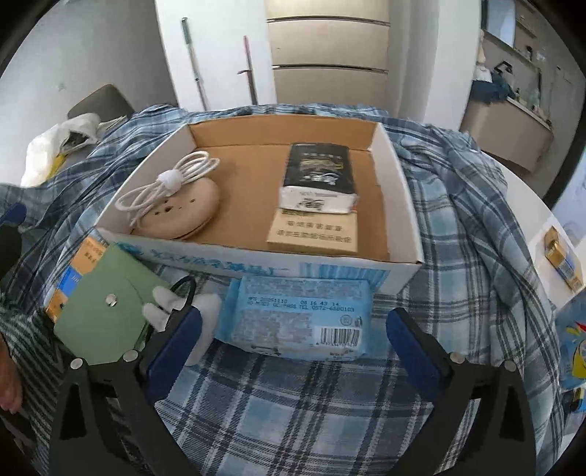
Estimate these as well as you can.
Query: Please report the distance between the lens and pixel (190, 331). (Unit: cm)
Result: 8.5
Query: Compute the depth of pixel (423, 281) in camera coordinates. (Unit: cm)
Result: 14.1
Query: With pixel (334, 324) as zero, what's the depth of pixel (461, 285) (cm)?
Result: 2.9
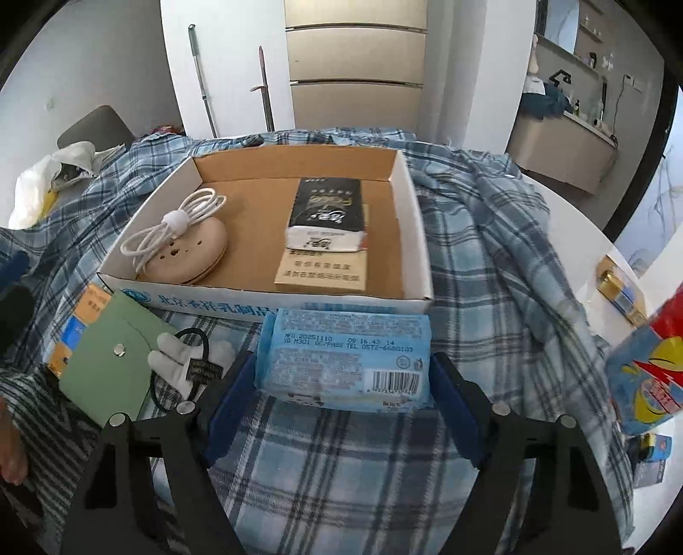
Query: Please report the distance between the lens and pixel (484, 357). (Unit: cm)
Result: 14.9
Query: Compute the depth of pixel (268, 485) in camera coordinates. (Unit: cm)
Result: 10.6
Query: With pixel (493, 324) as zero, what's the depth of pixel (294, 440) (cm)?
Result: -3.8
